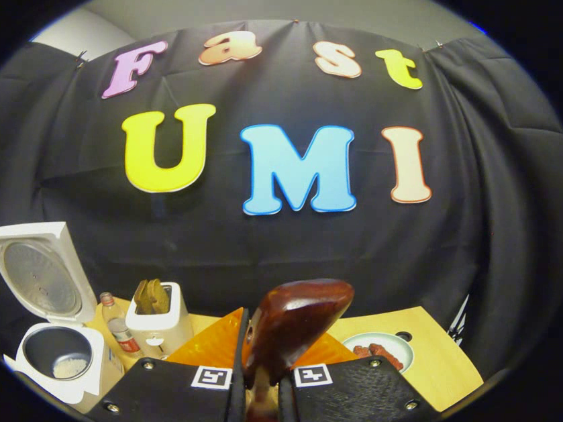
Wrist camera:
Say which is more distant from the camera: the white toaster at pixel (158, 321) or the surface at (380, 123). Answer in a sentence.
I think the surface at (380, 123).

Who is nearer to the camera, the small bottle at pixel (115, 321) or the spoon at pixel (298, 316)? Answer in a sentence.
Pretty sure it's the spoon.

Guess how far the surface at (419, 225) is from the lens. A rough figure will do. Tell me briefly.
Depth: 67 cm.

